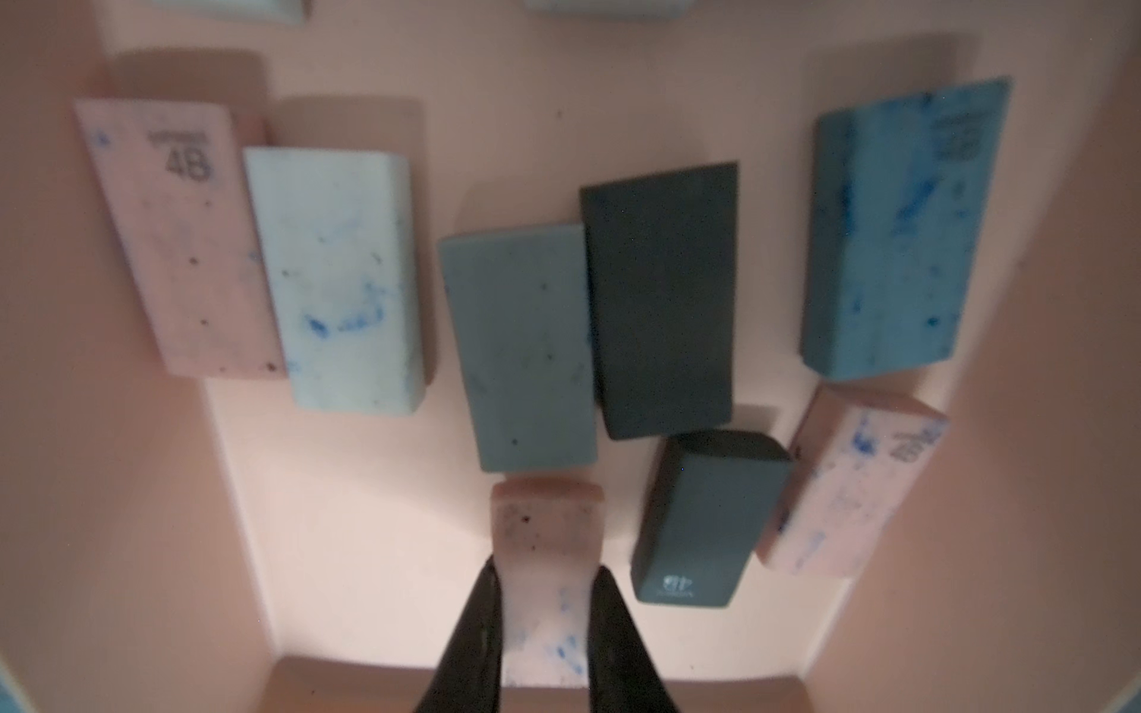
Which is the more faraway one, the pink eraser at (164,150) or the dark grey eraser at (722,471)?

dark grey eraser

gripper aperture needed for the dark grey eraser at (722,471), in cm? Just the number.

2.8

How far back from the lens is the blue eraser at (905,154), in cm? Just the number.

6.4

